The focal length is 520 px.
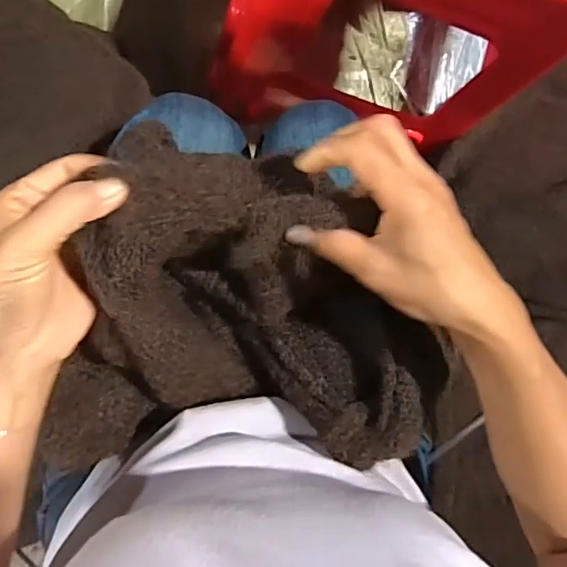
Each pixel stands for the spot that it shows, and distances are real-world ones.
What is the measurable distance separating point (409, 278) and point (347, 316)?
0.117 metres

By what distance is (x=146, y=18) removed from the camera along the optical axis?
0.842 metres

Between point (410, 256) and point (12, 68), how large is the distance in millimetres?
425

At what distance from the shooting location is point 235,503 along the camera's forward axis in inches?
11.80

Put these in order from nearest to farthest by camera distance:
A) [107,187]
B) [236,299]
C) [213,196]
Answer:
[107,187], [213,196], [236,299]

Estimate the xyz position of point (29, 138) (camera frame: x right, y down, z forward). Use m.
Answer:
(-0.248, -0.146, 0.489)

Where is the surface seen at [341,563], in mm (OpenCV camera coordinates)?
(26, 123, 261)

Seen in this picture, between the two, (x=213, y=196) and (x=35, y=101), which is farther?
(x=35, y=101)

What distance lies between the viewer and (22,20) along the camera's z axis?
19.53 inches

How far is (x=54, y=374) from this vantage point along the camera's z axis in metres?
0.301

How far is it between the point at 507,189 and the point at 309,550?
0.588 meters

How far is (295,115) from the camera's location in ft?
1.561

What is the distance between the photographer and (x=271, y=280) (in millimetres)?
356

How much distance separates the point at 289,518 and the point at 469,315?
0.142 meters

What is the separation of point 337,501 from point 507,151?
1.966ft

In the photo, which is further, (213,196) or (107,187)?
(213,196)

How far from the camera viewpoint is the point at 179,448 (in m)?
0.386

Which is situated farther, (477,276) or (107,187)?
(477,276)

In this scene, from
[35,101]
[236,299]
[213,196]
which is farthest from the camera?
[35,101]

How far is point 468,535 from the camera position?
765 mm

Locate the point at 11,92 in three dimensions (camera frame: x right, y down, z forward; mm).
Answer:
(-260, -186, 473)

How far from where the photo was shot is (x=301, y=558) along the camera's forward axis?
26.1 centimetres

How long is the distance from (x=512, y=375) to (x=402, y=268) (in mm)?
89
